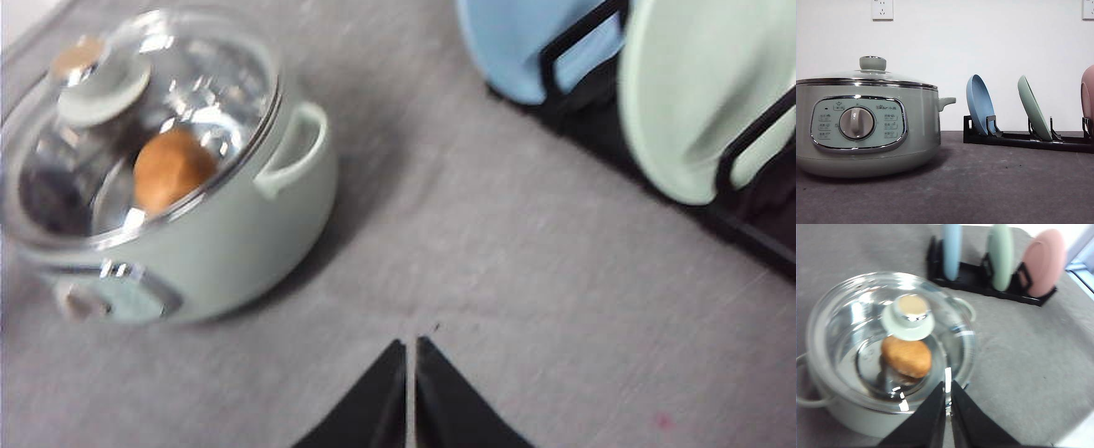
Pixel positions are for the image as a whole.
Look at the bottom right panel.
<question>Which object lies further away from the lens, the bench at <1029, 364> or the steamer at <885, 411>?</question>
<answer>the bench</answer>
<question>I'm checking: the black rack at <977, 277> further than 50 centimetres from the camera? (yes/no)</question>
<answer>yes</answer>
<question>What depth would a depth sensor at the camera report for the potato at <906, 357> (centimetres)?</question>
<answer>34.0 centimetres</answer>
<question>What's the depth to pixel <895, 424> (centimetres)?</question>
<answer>27.7 centimetres</answer>
